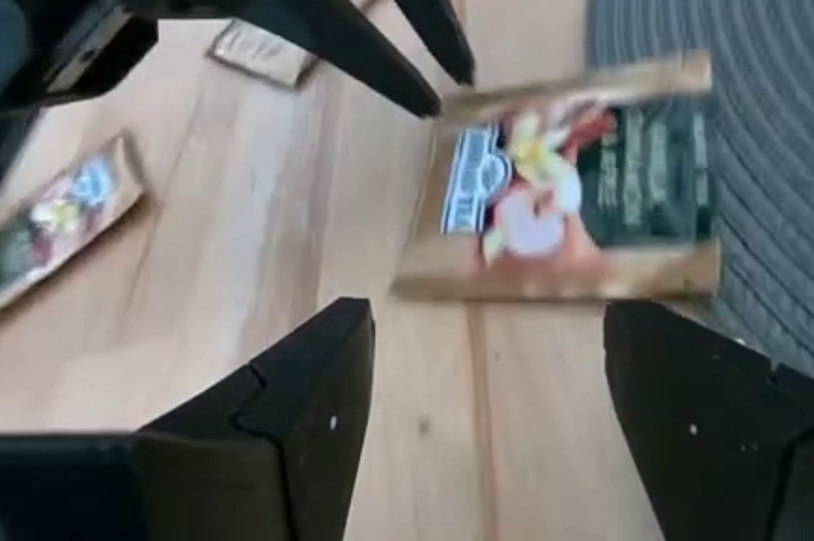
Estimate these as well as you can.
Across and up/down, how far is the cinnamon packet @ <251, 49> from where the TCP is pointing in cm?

left by 8.8, up by 2.8

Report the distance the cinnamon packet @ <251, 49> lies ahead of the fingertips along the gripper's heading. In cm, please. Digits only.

17.0

